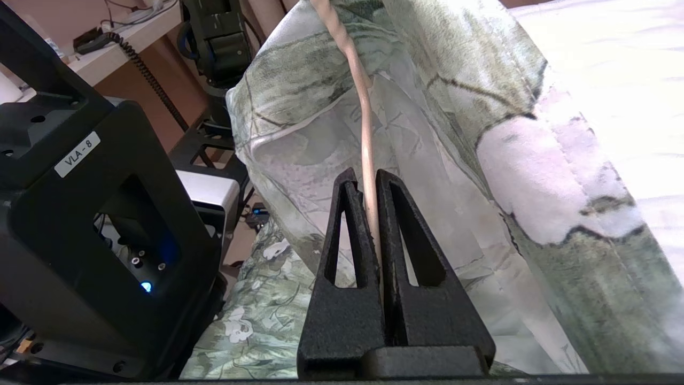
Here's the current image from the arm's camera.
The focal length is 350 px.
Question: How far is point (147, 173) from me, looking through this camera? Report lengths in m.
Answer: I'd estimate 0.309 metres.

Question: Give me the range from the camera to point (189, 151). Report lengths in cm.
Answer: Its depth is about 54.7 centimetres.

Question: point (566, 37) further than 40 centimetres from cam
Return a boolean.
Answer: True

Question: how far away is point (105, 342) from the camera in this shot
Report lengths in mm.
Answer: Close to 324 millimetres.

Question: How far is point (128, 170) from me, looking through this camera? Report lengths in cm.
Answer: Close to 28.5 centimetres.

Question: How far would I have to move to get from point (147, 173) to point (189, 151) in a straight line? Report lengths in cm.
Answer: It comes to 25.2 centimetres.

